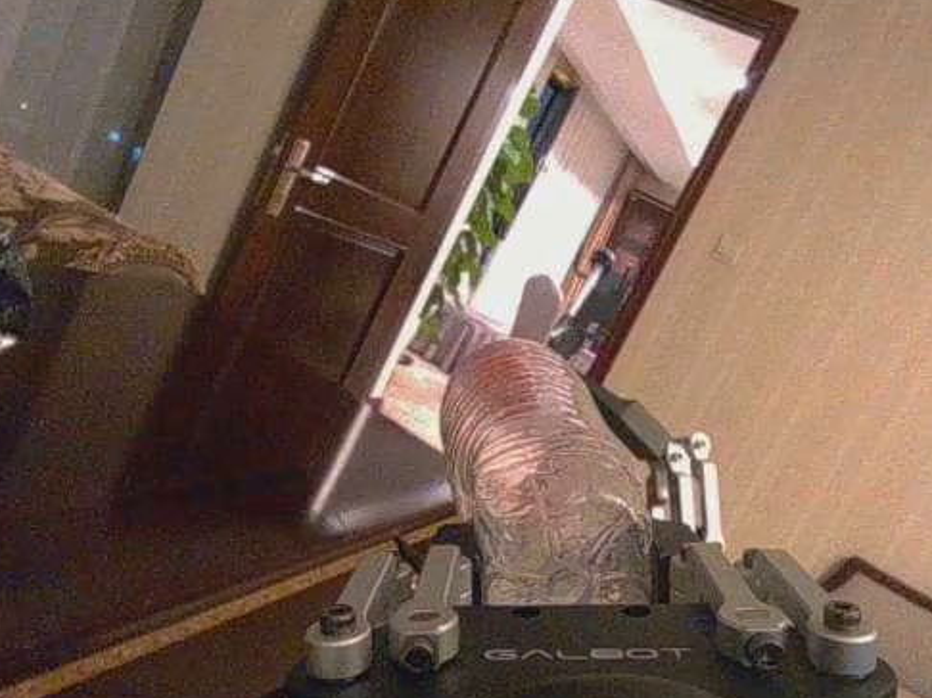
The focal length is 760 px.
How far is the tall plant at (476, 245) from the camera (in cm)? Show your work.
True span ≈ 107.1 cm
Edge pixels: (429, 339), (530, 139)
Apparent span = sqrt((530 - 429)^2 + (339 - 139)^2) = 224 px
Depth = focal length * true span / apparent span = 760 * 107.1 / 224 = 363.4 cm
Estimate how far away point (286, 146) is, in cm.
223.1
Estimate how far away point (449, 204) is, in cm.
288.2
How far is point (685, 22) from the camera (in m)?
2.720
